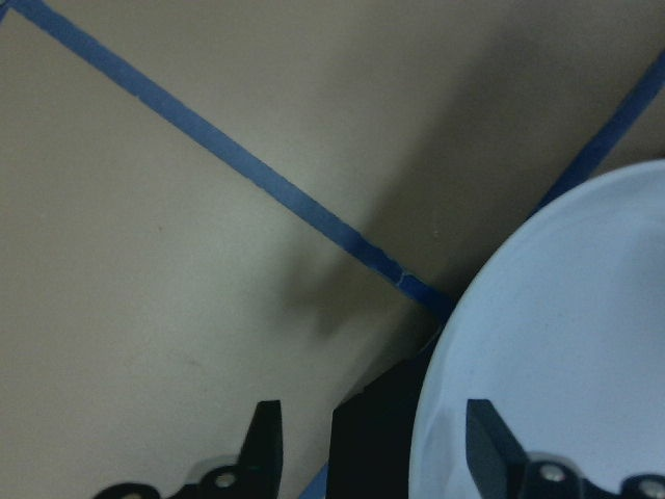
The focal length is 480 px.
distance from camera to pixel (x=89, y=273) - 214 mm
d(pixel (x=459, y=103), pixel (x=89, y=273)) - 175 mm
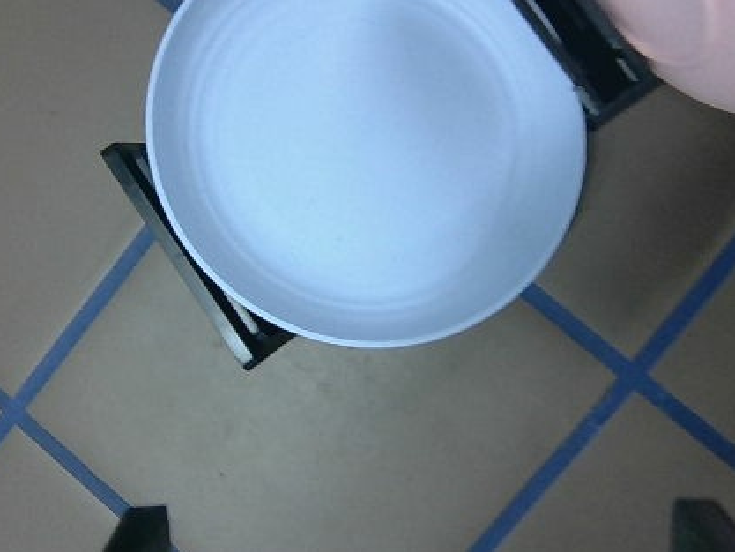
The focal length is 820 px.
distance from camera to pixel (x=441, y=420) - 435 mm
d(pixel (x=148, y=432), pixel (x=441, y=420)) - 161 mm
